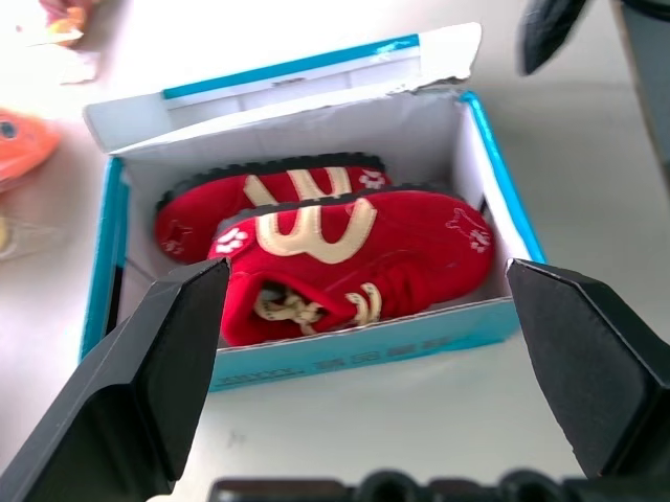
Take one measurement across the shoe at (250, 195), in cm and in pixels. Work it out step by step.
Actual span ≈ 12.3 cm
Endpoints: (155, 235), (356, 153)
Span in the image = √((356 - 155)² + (235 - 153)²) = 217 px
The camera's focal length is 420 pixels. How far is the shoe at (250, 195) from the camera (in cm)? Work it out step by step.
Distance from the camera = focal length · actual span / span in the image = 420 · 12.3 / 217 = 23.8 cm
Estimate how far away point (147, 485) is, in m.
0.066
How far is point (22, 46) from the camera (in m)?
0.361
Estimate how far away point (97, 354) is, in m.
0.064
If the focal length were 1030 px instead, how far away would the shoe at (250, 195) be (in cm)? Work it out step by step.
Distance from the camera = focal length · actual span / span in the image = 1030 · 12.3 / 217 = 58.4 cm
